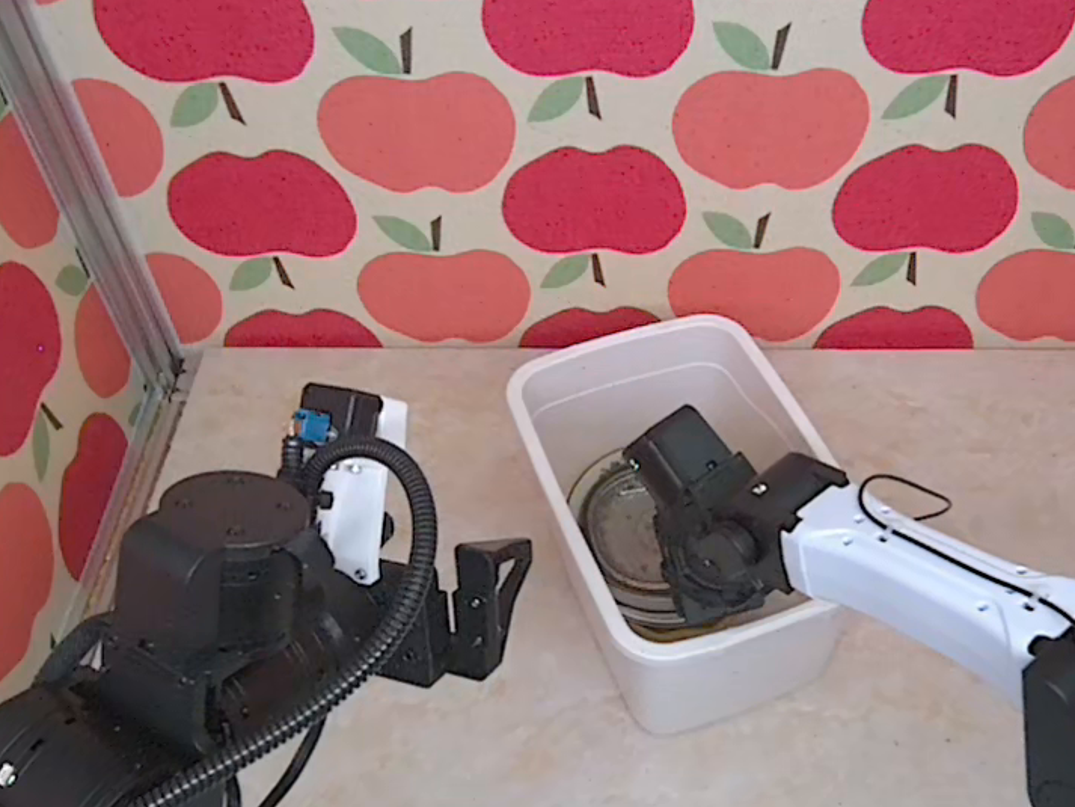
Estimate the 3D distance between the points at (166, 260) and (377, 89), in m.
0.325
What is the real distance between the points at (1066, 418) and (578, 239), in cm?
55.9
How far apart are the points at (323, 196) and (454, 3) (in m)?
0.251
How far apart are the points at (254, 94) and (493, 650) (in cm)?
70.7
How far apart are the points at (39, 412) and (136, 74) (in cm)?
32.5
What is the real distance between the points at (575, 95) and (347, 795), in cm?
65.9
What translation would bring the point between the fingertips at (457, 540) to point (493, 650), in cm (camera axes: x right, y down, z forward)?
3.1, 4.9, -8.5
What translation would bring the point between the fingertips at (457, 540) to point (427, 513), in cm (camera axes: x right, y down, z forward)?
1.9, -2.4, -19.4
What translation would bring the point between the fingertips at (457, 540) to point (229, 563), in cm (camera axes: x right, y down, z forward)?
-5.3, -0.6, -21.5
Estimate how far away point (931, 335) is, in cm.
125.5
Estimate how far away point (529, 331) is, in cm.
124.3
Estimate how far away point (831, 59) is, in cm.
101.2
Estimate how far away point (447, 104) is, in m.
1.033
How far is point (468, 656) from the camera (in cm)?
55.3
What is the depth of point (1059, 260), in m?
1.177
